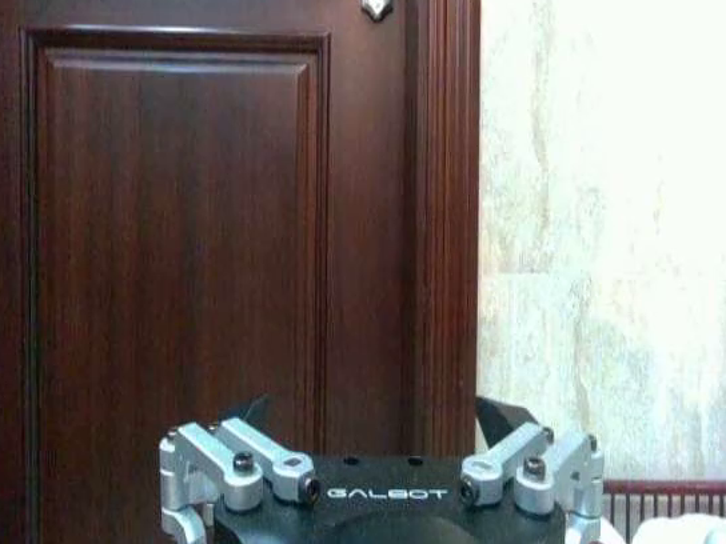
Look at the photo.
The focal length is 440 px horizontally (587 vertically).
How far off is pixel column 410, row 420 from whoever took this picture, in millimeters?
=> 594
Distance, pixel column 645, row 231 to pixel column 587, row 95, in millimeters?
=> 154
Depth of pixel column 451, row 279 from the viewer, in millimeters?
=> 544
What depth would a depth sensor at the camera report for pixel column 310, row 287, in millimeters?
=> 649
